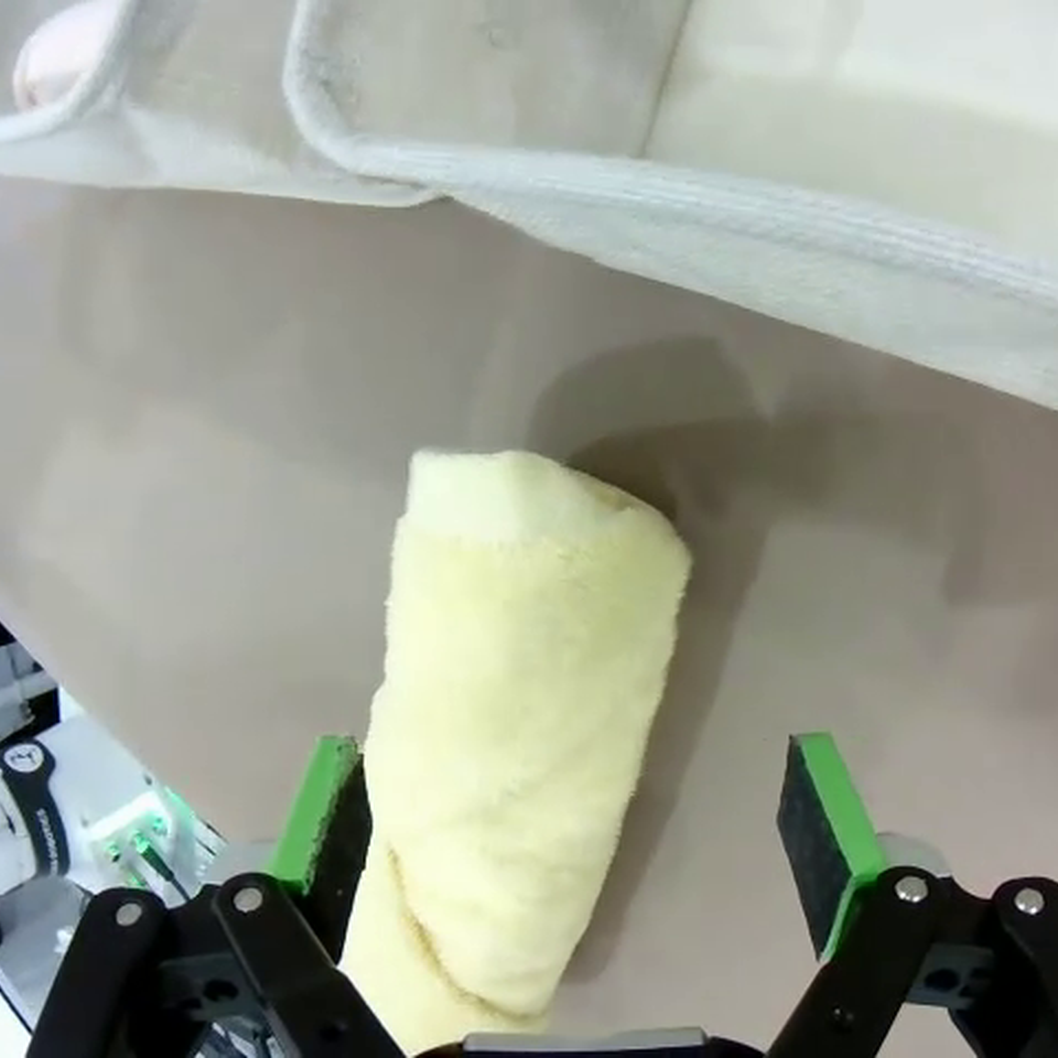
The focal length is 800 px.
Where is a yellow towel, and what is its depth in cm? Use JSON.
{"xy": [538, 578], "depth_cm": 17.2}
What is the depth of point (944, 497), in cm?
19.4
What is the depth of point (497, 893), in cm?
20.5
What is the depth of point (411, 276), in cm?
25.6
